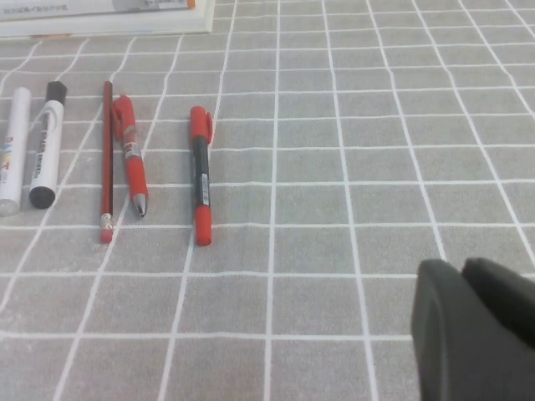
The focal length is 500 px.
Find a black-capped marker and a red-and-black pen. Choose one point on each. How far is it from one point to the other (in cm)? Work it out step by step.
Black-capped marker: pixel (47, 142), depth ≈ 36.4 cm
Red-and-black pen: pixel (201, 171), depth ≈ 34.0 cm
Offset in the image plane ≈ 11.5 cm
Depth offset = 36.4 - 34.0 = 2.4 cm
Distance = √(offset in the image plane² + depth offset²) = √(11.5² + 2.4²) = 11.7 cm
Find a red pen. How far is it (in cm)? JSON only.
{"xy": [130, 154], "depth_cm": 35.4}
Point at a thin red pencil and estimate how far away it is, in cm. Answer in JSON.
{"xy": [106, 159], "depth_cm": 36.1}
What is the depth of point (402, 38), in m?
0.484
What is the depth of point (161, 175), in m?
0.348
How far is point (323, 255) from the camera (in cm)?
29.0
